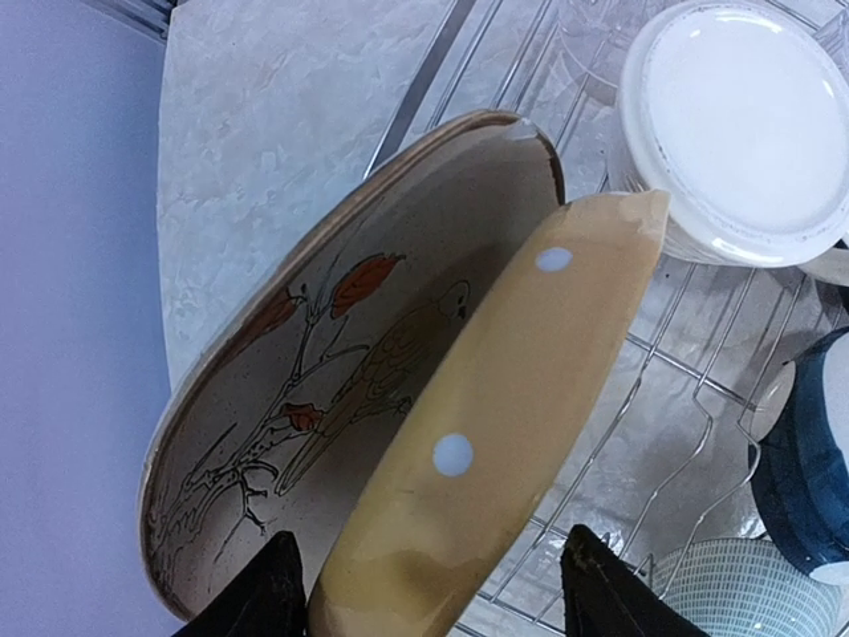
1. Would the rack at pixel <714, 331> mostly fit inside a crop of the image's left half?
no
2. Moving the rack at pixel <714, 331> away from the photo's centre by pushing: which side is the pusher on, right or left?
left
